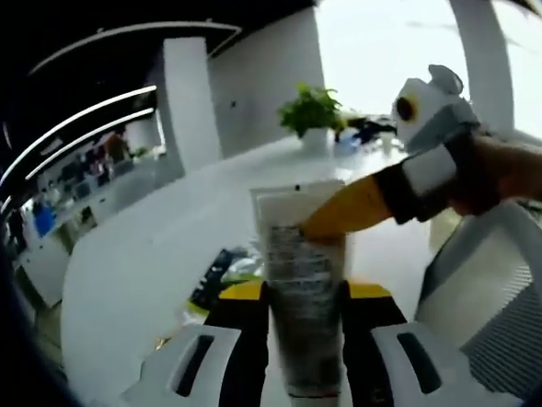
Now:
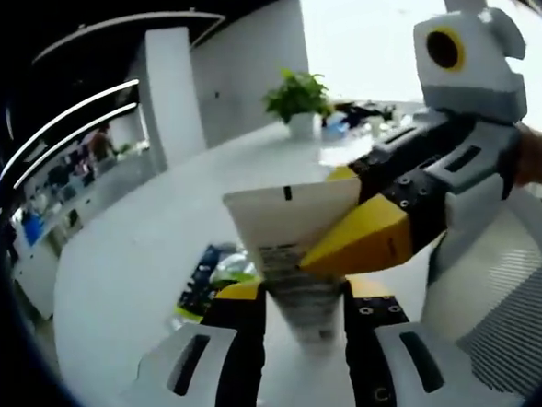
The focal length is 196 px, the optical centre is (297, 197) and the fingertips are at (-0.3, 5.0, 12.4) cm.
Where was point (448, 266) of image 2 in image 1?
[444, 280]
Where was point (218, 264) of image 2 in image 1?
[230, 267]
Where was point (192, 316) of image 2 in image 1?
[203, 311]
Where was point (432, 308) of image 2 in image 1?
[429, 318]
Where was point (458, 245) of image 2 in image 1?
[454, 259]
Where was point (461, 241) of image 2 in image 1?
[457, 255]
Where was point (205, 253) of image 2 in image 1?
[218, 256]
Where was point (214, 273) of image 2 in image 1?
[226, 274]
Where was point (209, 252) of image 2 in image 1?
[222, 255]
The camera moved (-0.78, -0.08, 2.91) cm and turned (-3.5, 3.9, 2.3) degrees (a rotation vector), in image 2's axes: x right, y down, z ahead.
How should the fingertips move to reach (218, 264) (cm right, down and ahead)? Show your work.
Match in image 1: (230, 267)
Lens distortion: too large to triangulate
Depth ≈ 28.6 cm
Right of the camera ≈ -12.7 cm
Down from the camera ≈ 10.8 cm
Offset = (right, down, depth) − fingertips = (-12.7, 10.8, 28.6) − (-0.3, 5.0, 12.4) = (-12.4, 5.8, 16.2) cm
Is that point where the fingertips would close? no
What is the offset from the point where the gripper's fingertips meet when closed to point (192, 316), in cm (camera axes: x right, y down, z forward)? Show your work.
Match in image 1: (203, 311)
Lens distortion: too large to triangulate
Depth ≈ 20.5 cm
Right of the camera ≈ -14.4 cm
Down from the camera ≈ 16.3 cm
Offset = (right, down, depth) − fingertips = (-14.4, 16.3, 20.5) − (-0.3, 5.0, 12.4) = (-14.1, 11.3, 8.1) cm
Is that point where the fingertips would close? no
